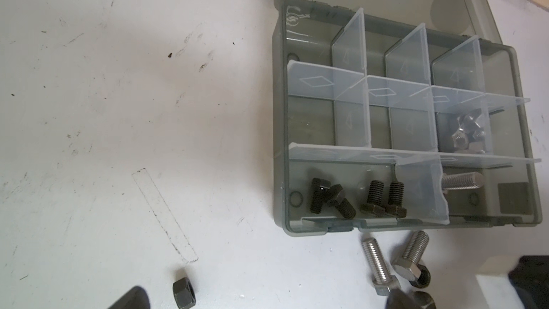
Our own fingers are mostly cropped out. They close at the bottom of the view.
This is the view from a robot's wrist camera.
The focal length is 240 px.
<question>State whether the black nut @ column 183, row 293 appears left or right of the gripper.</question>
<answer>left</answer>
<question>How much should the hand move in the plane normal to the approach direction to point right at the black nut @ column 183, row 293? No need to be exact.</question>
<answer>Shift 7 centimeters to the left and 8 centimeters down.</answer>
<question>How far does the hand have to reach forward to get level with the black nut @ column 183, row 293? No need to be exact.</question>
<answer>That'd be 6 centimeters.</answer>
